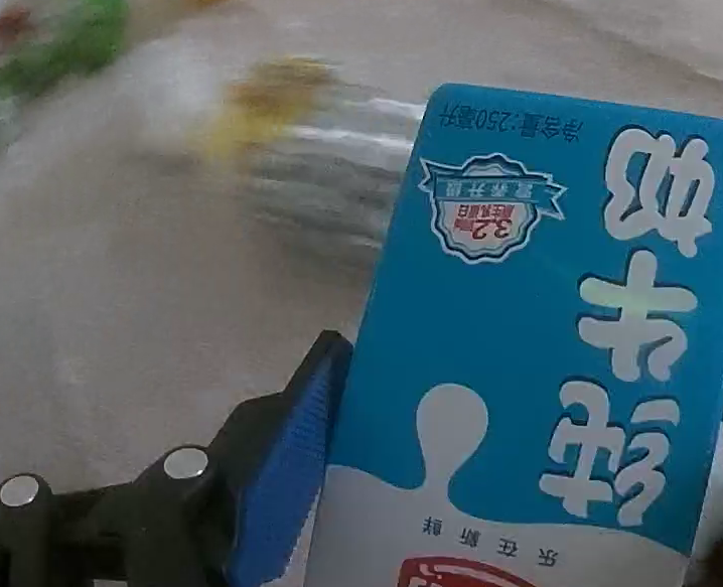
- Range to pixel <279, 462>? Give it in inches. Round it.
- 4 inches
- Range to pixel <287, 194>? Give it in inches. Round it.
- 9 inches
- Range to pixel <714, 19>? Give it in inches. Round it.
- 8 inches
